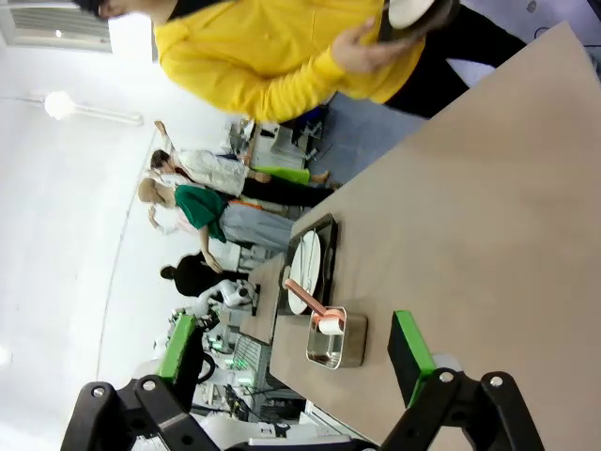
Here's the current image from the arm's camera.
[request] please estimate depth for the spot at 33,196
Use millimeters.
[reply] 4042mm.
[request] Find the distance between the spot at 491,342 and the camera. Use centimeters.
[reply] 36.1cm.
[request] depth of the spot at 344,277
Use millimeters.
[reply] 805mm.
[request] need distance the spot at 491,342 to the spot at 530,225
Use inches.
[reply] 5.9in.
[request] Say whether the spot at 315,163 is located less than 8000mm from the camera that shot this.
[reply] Yes.
